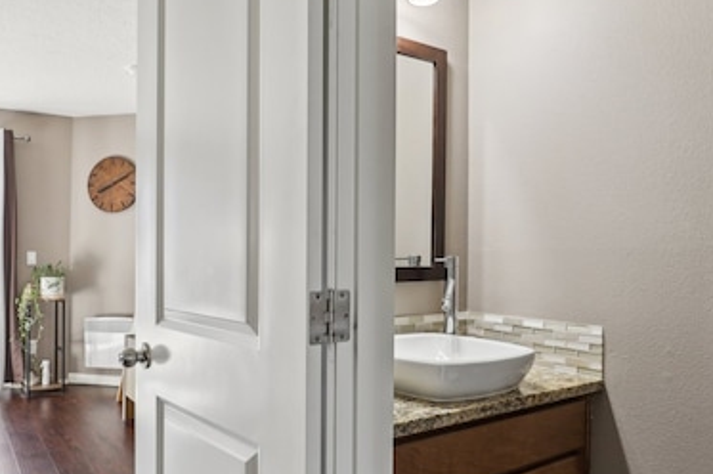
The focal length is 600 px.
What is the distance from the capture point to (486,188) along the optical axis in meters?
2.09

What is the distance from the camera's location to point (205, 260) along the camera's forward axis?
3.91 feet

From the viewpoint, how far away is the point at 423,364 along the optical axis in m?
1.36

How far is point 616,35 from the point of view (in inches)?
69.8

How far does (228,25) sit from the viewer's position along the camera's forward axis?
3.74 feet

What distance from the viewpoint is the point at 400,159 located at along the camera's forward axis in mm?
1987

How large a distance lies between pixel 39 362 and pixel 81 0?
3470 mm

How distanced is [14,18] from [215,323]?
277 cm

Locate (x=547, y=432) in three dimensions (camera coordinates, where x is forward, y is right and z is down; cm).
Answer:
(164, 50, 52)

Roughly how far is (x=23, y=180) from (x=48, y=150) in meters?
0.36

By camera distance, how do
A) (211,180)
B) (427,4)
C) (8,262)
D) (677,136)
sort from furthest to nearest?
(8,262)
(427,4)
(677,136)
(211,180)

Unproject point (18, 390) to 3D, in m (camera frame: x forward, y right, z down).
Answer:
(4.88, -2.89, 1.31)

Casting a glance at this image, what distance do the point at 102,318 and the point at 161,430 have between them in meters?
4.22

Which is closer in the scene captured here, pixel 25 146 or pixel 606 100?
pixel 606 100

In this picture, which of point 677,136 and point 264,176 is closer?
point 264,176

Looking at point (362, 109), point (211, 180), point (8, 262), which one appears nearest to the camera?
point (362, 109)

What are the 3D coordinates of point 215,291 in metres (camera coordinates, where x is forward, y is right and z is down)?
(1.15, -0.28, 0.11)

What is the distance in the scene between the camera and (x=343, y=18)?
964 mm

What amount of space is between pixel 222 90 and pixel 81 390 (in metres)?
4.72

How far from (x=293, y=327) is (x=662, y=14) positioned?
1364 mm

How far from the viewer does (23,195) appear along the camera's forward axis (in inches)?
202

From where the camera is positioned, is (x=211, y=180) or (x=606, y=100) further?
(x=606, y=100)

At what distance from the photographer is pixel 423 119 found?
2.05m
